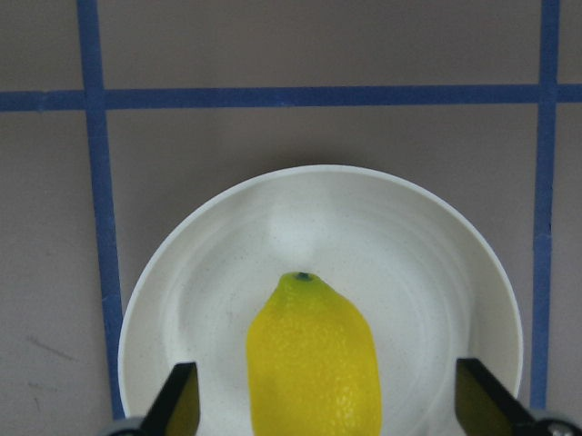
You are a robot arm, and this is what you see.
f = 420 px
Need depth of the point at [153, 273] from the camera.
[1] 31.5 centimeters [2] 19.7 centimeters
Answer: [2]
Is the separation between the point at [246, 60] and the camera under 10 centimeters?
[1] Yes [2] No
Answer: [2]
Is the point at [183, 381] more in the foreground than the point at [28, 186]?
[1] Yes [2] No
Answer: [1]
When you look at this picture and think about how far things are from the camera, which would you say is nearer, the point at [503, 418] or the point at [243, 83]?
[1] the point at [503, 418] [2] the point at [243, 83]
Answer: [1]
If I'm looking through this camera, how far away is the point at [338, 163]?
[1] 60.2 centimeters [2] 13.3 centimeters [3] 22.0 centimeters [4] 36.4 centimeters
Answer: [3]
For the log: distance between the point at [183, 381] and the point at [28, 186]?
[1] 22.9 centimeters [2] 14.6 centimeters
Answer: [2]
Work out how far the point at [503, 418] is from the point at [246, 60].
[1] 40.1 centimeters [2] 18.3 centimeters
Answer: [2]
